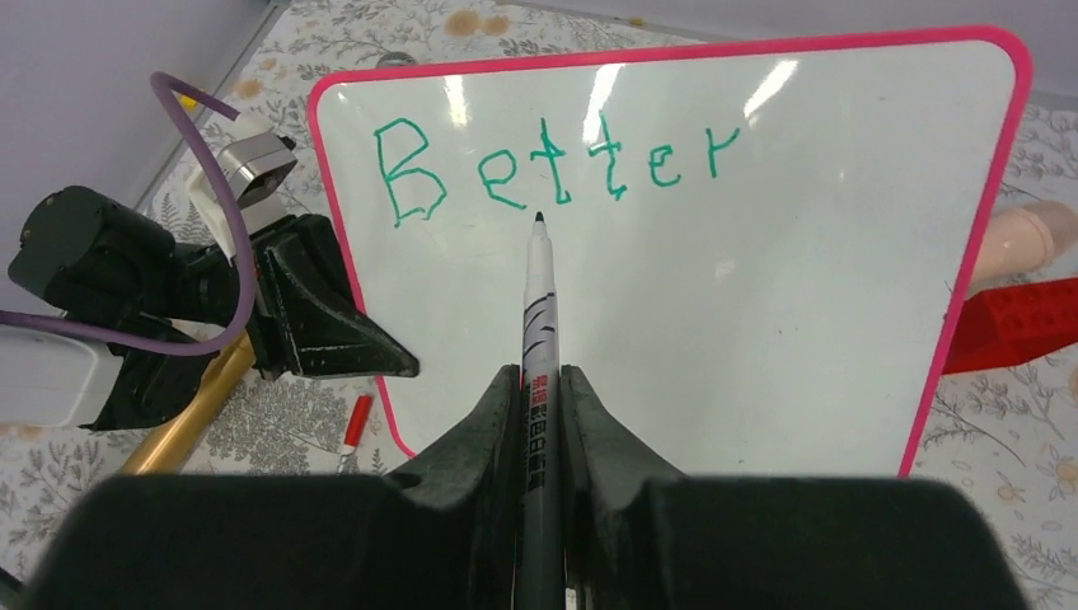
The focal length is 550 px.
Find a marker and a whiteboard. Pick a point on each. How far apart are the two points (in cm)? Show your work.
Marker: pixel (540, 578), depth ≈ 9.1 cm
Whiteboard: pixel (765, 235), depth ≈ 28.6 cm
Difference across the image ≈ 14.4 cm
Depth difference = 28.6 − 9.1 = 19.5 cm
Distance = √(difference across the image² + depth difference²) = √(14.4² + 19.5²) = 24.2 cm
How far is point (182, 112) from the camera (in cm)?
25.4
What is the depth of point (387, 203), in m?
0.326
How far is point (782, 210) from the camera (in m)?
0.279
